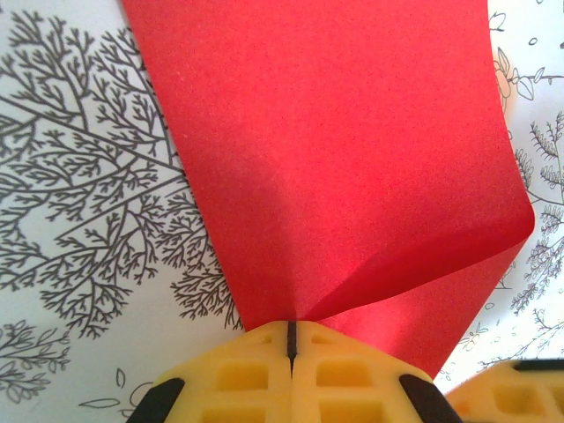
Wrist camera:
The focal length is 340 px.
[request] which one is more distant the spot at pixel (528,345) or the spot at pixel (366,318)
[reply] spot at pixel (528,345)
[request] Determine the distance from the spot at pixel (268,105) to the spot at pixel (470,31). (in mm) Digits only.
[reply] 66
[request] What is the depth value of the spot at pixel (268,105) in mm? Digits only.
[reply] 74
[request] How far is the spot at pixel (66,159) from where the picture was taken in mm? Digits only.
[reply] 61
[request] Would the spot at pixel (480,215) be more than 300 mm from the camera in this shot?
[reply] No.
